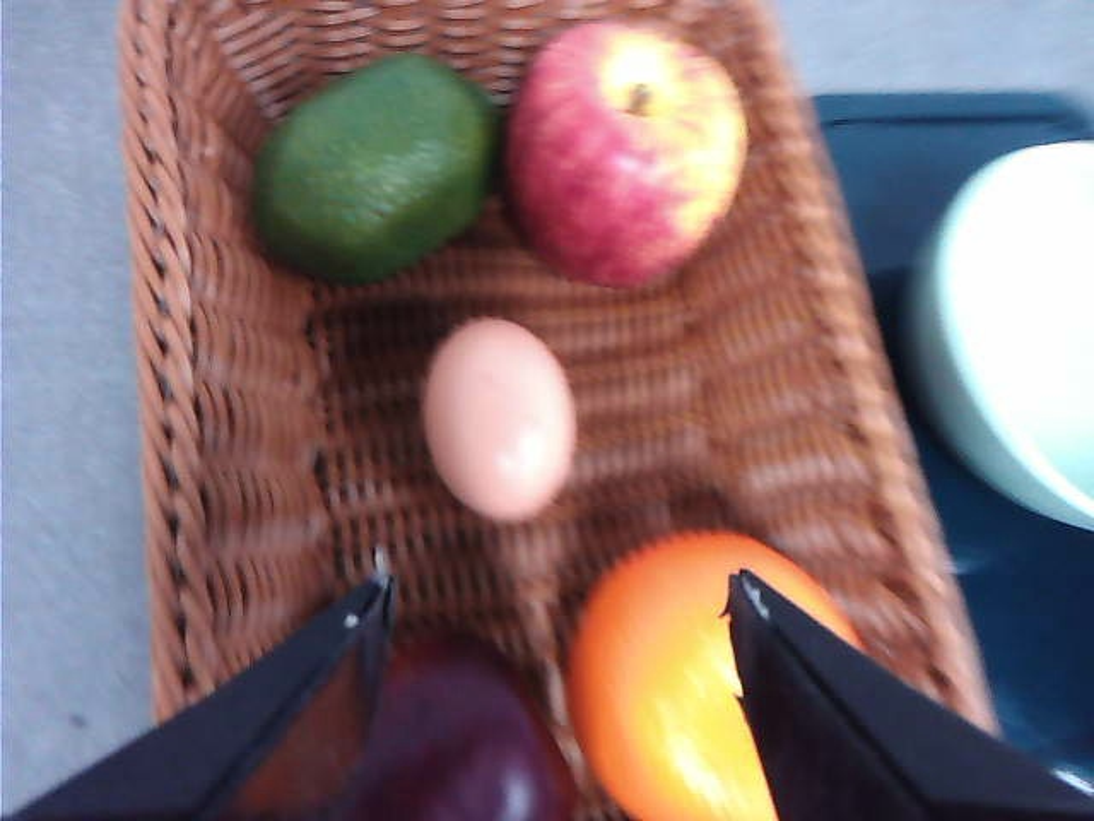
The egg at (499,419) width?
A) 9 millimetres
B) 44 millimetres
C) 15 millimetres
D) 26 millimetres
Answer:
B
Check the length of the green avocado at (373,171).
A) 323 millimetres
B) 78 millimetres
C) 159 millimetres
D) 658 millimetres
Answer:
B
Let me know the depth of the egg at (499,419).
A) 215 millimetres
B) 455 millimetres
Answer:
A
How much is the distance from the green avocado at (373,171) to the egg at (499,419)?
A) 41 millimetres
B) 76 millimetres
C) 143 millimetres
D) 22 millimetres
Answer:
B
Nearer to camera: the brown woven wicker basket at (735,392), or the red-yellow apple at (624,154)?
A) the brown woven wicker basket
B) the red-yellow apple
Answer:
B
